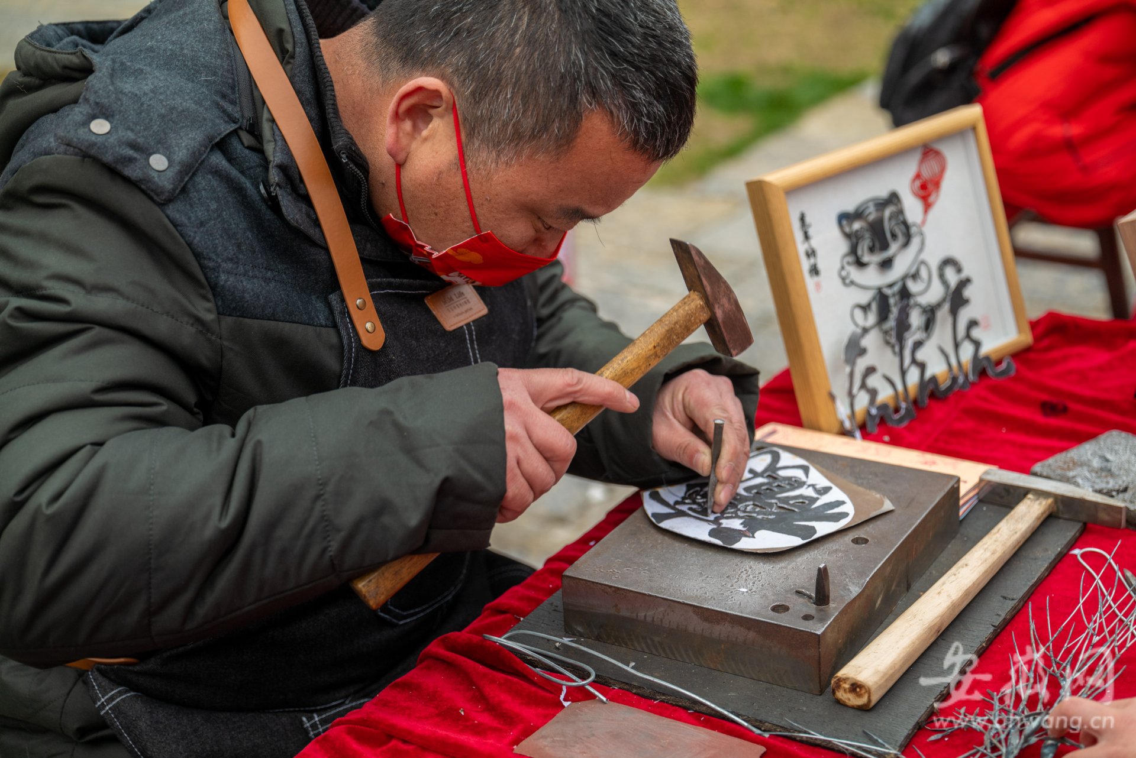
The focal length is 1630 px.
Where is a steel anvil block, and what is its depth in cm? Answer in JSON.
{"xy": [765, 588], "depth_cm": 95.7}
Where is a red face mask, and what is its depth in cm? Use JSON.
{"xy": [468, 252], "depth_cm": 103.9}
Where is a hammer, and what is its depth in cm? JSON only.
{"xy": [617, 369], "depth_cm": 104.9}
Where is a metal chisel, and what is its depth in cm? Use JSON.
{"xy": [713, 463], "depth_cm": 107.0}
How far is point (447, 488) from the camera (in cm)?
92.1
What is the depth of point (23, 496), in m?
0.869
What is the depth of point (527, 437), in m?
0.948
